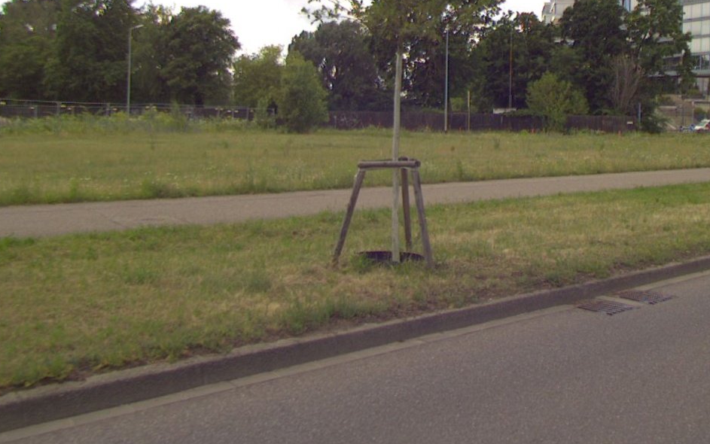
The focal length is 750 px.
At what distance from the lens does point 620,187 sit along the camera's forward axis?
16.4 meters

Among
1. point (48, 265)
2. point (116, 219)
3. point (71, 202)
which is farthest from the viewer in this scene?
point (71, 202)

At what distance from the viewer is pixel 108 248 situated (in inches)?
330

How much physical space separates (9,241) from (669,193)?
498 inches

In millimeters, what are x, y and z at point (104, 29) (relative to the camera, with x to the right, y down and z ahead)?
(-26282, -19424, 77973)

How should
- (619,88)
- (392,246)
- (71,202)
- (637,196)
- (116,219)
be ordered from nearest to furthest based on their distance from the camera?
1. (392,246)
2. (116,219)
3. (71,202)
4. (637,196)
5. (619,88)

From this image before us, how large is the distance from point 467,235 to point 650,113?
72.7m

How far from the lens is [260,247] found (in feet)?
29.6

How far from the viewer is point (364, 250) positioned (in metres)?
8.66

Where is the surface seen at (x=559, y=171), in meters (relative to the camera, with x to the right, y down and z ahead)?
(5.39, -1.29, 19.46)

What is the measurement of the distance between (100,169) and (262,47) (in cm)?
5908

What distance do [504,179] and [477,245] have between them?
9228 millimetres

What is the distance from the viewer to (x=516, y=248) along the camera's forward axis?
846 centimetres

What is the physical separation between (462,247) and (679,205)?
6.92 meters

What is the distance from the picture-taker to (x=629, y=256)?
792cm

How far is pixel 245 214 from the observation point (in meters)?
11.2

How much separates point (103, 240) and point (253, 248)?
170 cm

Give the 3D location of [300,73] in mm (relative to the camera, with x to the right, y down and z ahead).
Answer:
(-3800, -9931, 51224)

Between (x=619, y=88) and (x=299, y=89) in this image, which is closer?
(x=299, y=89)

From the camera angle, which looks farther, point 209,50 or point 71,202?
point 209,50

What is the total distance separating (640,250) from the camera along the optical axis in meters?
8.12

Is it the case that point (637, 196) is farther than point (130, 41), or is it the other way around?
point (130, 41)

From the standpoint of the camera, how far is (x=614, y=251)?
8121mm
